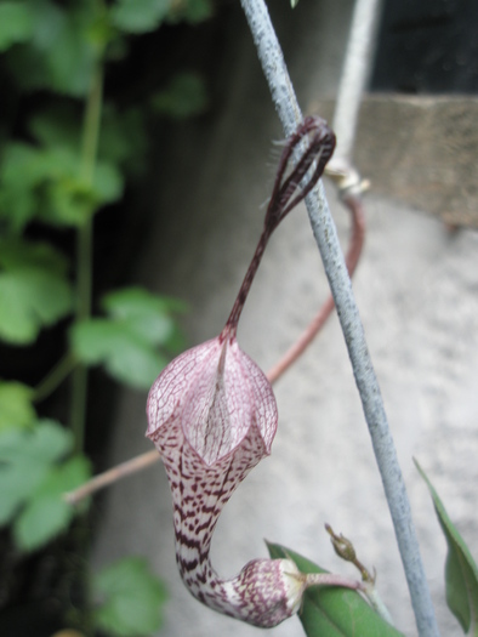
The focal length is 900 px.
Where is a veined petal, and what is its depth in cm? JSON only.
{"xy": [218, 404], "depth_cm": 9.4}
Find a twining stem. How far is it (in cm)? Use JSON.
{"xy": [85, 249], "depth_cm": 24.0}
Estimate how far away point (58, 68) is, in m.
0.212
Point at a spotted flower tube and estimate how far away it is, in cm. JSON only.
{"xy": [231, 427], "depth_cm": 9.4}
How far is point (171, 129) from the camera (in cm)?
29.4
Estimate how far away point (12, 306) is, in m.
0.213
